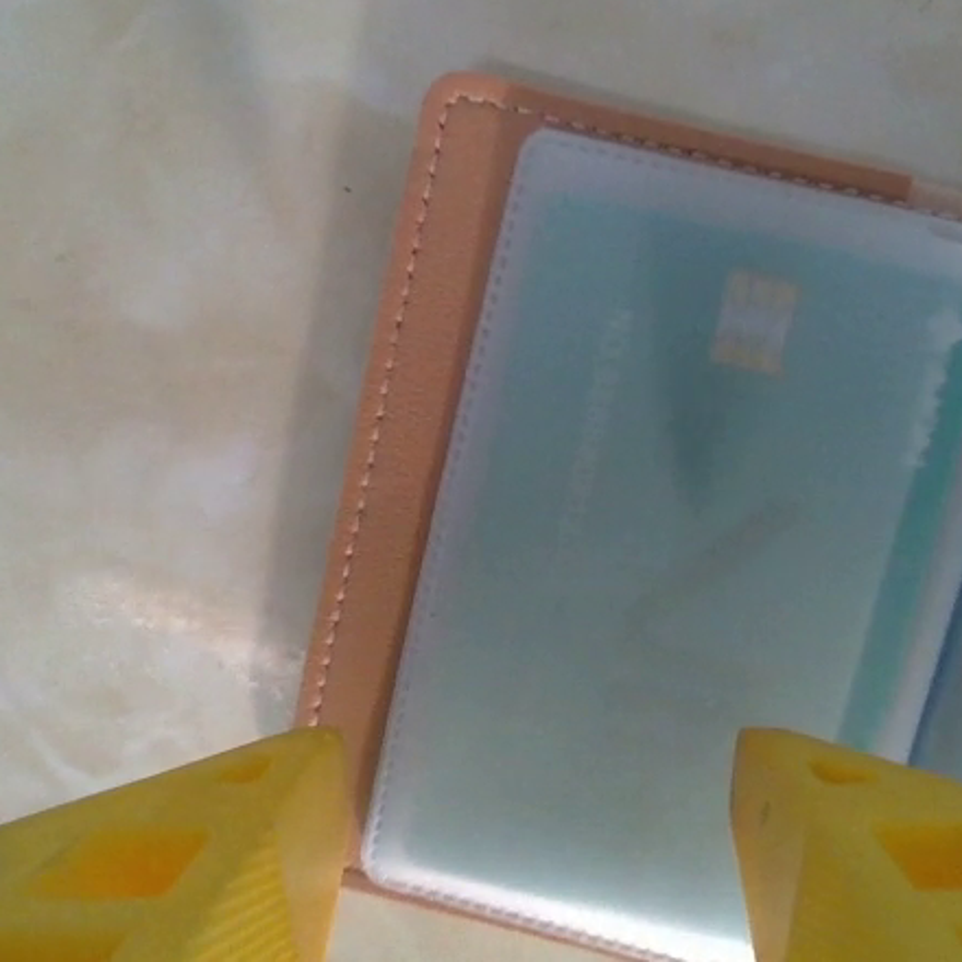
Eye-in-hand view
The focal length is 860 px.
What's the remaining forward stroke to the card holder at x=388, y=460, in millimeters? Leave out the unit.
27
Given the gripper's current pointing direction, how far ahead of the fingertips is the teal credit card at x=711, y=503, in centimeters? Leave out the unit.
2.0
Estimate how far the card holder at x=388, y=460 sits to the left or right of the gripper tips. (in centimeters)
1.9 to the left
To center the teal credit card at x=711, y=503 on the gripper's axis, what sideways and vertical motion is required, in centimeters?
2.0 to the right / 2.2 up
